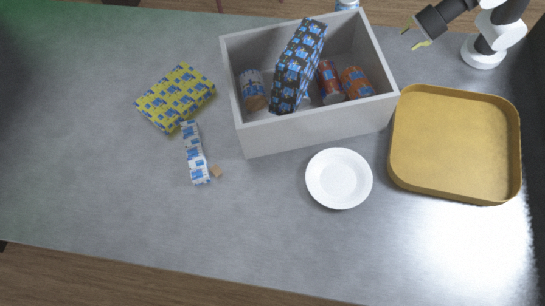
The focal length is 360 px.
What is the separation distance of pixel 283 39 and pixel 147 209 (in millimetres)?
600

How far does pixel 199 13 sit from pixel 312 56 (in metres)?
0.600

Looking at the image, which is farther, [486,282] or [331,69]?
[331,69]

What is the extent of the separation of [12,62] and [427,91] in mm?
1346

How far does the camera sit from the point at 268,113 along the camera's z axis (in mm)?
1045

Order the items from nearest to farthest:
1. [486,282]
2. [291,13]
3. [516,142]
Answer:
1. [486,282]
2. [516,142]
3. [291,13]

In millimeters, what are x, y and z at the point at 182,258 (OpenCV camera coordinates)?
(-224, 263, 884)

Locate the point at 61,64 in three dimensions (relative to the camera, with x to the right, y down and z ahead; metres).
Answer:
(-0.701, -0.297, 1.187)

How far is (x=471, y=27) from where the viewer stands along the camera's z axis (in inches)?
79.74

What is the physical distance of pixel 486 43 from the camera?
1.009m

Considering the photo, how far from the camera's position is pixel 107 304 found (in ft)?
4.975

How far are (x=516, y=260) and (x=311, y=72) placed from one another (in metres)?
0.666

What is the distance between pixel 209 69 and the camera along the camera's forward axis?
113.4 cm

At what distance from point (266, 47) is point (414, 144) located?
1.627 ft

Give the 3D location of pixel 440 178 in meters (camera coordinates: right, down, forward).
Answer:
(0.435, 0.066, 0.926)

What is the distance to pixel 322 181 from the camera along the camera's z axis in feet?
3.094

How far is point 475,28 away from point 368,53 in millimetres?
1445

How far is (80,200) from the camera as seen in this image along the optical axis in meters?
0.971

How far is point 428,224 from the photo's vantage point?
34.65 inches

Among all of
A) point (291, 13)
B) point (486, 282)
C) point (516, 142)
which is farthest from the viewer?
point (291, 13)

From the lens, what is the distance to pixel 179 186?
0.968m

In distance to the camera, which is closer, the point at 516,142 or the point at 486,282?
the point at 486,282
